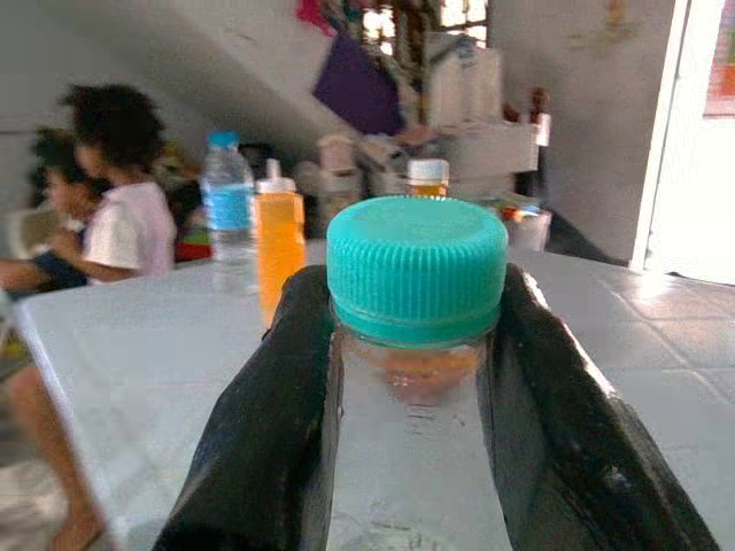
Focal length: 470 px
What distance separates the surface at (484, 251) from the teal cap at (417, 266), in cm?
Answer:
Close to 1.0 cm.
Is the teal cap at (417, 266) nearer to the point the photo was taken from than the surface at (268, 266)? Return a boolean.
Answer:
True
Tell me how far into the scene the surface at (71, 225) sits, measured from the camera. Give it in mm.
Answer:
Around 1185 mm.
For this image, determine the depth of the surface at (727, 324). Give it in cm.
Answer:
Roughly 54.3 cm from the viewpoint.
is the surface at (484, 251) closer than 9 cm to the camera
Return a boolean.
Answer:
True
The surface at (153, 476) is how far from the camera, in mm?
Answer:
It's about 310 mm away.
